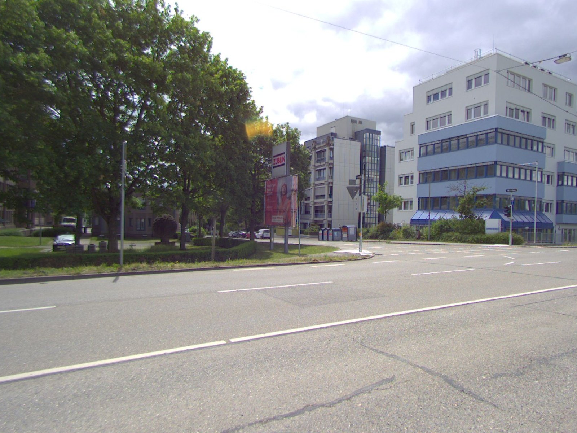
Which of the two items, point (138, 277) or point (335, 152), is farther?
point (335, 152)

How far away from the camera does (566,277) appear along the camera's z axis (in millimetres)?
9780

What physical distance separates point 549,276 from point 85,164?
17.3m

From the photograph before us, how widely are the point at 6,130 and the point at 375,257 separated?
14.9m

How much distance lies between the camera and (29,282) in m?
8.34

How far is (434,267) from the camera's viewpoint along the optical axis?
38.8ft

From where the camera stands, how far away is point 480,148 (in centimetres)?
4251

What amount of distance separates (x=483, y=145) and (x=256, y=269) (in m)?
40.4

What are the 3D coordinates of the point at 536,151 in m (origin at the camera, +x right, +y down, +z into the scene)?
(31.54, -7.97, 45.23)

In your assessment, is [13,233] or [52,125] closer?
[52,125]

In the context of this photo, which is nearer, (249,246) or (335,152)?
(249,246)

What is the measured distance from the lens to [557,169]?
48572 millimetres

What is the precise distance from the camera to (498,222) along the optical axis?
40035 millimetres

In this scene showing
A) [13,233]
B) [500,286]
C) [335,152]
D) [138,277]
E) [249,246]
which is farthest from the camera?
[335,152]

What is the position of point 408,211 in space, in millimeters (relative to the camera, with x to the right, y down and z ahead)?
(17951, -741, 53193)

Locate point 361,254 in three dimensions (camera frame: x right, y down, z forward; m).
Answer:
(3.33, 1.69, 16.21)

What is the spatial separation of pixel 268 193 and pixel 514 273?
16429 millimetres

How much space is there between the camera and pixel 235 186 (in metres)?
22.8

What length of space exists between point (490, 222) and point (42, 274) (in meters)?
34.7

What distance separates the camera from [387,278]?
30.4 ft

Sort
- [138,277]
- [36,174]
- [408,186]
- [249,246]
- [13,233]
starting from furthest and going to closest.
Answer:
[408,186], [13,233], [249,246], [36,174], [138,277]

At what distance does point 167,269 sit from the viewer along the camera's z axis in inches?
417

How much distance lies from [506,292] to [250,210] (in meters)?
24.6
